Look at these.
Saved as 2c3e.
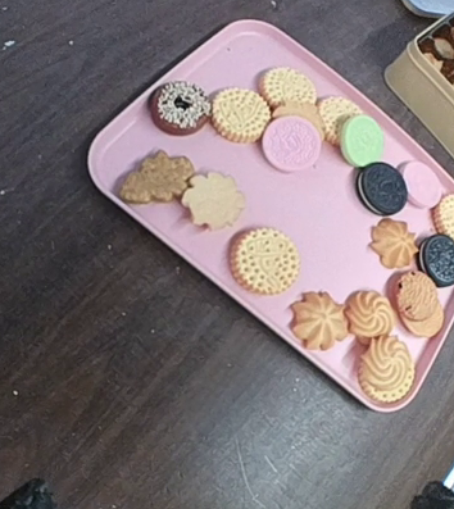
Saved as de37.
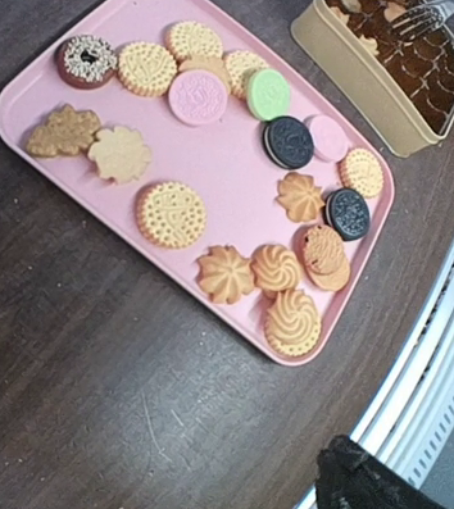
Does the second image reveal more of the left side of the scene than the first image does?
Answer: No
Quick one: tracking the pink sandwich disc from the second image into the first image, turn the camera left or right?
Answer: Right
